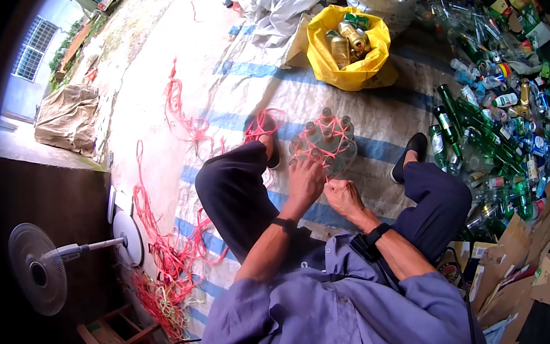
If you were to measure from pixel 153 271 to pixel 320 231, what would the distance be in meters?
1.103

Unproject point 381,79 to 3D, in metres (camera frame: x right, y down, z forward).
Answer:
(0.453, -0.409, 0.723)

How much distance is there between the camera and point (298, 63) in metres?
0.884

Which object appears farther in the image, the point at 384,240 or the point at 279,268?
the point at 279,268

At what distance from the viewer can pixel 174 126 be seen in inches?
41.51

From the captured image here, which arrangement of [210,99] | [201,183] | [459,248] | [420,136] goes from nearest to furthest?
[201,183] < [459,248] < [420,136] < [210,99]

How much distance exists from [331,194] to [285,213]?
12.0cm

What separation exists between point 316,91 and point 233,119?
41.9cm

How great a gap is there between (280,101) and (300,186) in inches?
20.50

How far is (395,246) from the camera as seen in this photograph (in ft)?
1.082

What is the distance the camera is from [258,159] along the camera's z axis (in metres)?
0.614

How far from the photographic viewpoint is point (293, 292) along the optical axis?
27.9 centimetres

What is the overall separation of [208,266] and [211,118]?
0.750 meters

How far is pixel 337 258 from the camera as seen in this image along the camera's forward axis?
39.1cm

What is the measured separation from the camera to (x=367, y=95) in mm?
790

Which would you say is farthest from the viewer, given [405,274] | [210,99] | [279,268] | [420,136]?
[210,99]

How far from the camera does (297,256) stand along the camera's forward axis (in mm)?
443

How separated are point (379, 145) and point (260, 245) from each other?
0.632 m

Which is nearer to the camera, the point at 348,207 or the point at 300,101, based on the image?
the point at 348,207

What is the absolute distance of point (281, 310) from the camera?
22.7 cm

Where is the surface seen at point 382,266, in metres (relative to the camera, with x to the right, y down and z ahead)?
(0.245, 0.226, 0.387)

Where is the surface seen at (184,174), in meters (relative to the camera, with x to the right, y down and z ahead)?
(-0.480, 0.016, 0.982)

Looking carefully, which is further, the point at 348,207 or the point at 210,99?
the point at 210,99
